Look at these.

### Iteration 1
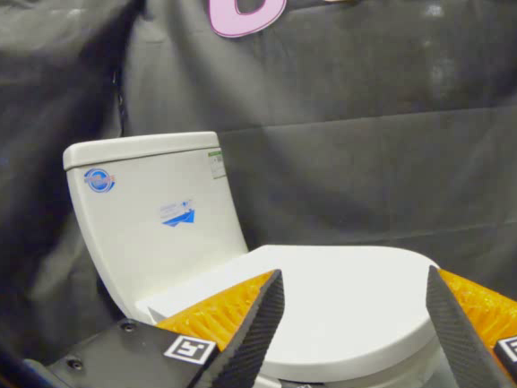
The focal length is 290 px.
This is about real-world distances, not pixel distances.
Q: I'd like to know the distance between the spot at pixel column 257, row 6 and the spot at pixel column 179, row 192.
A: About 0.638 m.
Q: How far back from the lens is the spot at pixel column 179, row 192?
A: About 0.575 m.
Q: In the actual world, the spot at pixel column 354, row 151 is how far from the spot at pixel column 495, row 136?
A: About 0.397 m.
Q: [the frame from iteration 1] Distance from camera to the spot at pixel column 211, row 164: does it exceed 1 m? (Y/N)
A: N.
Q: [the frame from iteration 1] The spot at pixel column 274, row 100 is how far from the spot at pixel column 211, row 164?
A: About 0.284 m.

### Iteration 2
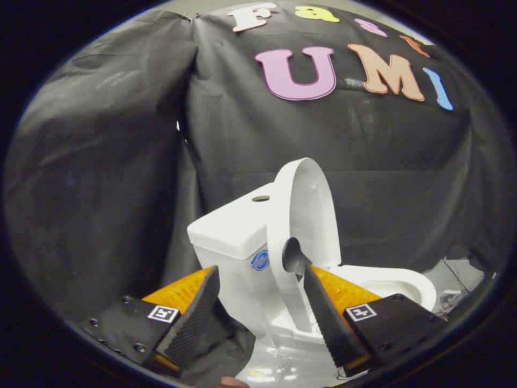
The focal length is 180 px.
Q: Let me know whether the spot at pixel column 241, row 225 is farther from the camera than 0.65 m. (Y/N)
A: N.
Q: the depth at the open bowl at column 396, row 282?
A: About 0.343 m.
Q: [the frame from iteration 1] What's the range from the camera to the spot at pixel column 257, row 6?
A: About 0.708 m.
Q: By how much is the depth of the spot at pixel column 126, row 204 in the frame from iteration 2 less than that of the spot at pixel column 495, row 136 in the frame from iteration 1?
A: 0.209 m.

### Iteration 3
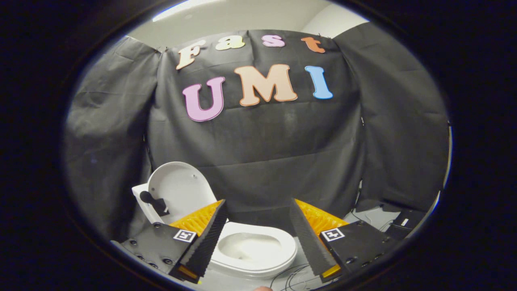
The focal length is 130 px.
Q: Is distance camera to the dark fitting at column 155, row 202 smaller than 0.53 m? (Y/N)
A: Y.
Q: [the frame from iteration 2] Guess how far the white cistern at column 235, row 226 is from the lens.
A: About 0.270 m.
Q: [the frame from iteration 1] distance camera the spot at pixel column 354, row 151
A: About 0.719 m.
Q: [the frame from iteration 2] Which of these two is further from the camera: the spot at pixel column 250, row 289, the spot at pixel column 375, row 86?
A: The spot at pixel column 375, row 86.
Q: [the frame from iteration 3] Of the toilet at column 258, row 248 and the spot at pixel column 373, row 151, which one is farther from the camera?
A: The spot at pixel column 373, row 151.
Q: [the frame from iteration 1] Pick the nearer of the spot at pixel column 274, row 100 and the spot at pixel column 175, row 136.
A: The spot at pixel column 175, row 136.
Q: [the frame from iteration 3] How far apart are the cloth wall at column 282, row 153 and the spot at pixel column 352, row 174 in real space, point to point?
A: About 0.582 m.
